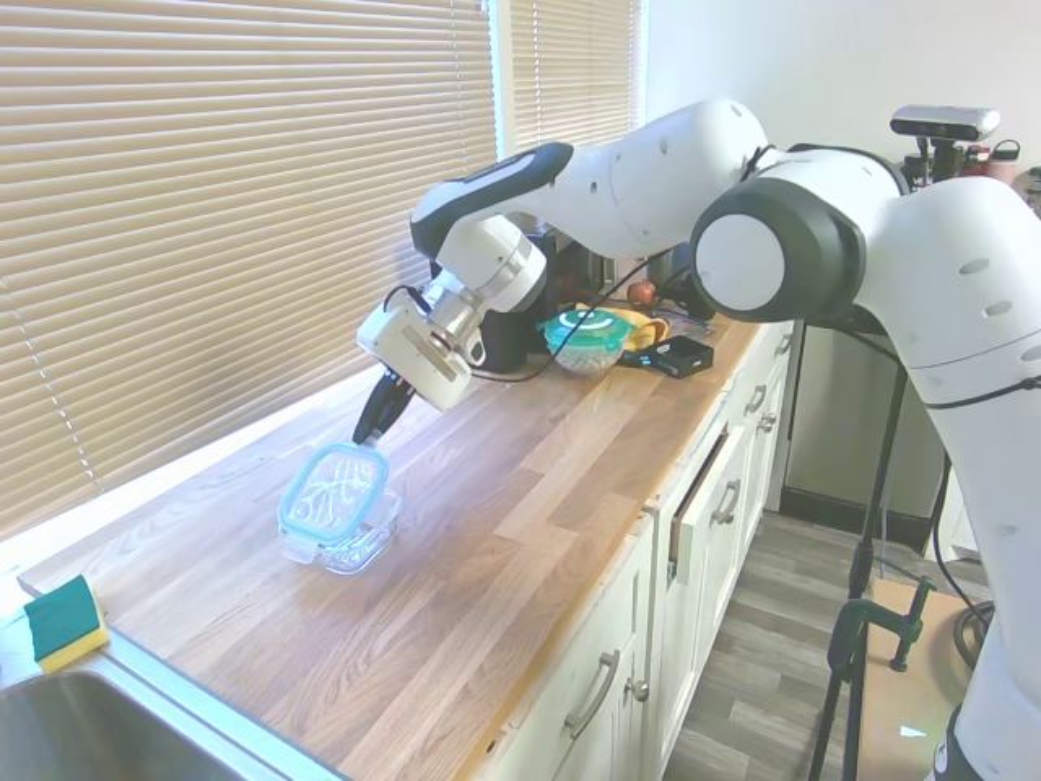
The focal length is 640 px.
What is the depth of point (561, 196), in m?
0.61
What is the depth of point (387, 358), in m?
0.79
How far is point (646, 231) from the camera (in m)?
0.58
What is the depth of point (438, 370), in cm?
86.7
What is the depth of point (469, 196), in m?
0.68
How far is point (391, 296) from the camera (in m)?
0.78
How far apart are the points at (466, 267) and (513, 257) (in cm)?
5.7
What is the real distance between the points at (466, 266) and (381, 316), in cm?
12.0
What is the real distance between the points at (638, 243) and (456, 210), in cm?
21.1
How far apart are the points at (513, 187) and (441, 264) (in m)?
0.16
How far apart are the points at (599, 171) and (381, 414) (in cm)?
41.4
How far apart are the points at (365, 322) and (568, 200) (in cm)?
30.4
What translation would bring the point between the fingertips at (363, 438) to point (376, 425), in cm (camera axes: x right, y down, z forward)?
1.8, -1.7, -0.6
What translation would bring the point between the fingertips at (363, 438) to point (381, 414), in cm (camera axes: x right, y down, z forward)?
2.5, -3.2, -0.7
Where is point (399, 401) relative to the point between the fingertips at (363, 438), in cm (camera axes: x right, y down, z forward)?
4.4, -4.8, 1.0
